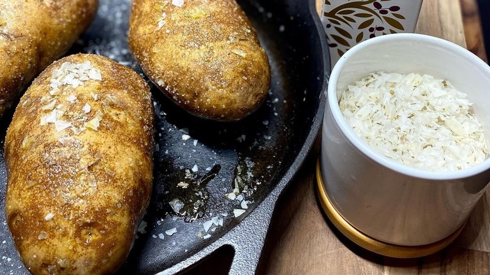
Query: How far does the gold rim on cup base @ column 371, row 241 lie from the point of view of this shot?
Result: The gold rim on cup base @ column 371, row 241 is at a depth of 16.3 inches.
